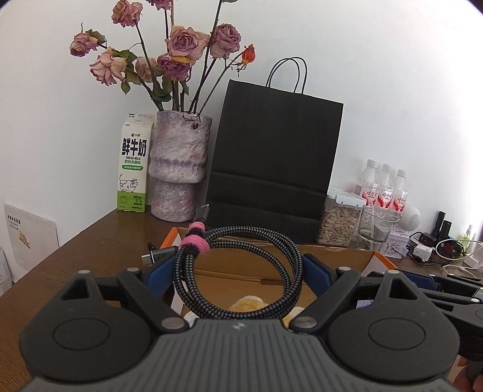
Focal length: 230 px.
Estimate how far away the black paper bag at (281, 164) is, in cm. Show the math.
Real size ~ 24.7 cm
Edges: (214, 152), (330, 174)
Apparent size = sqrt((330 - 214)**2 + (174 - 152)**2) = 118 px
Depth = focal length * real size / apparent size = 230 * 24.7 / 118 = 48.1 cm
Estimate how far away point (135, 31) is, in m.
0.46
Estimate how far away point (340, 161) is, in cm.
55.5
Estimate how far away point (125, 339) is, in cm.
4.7
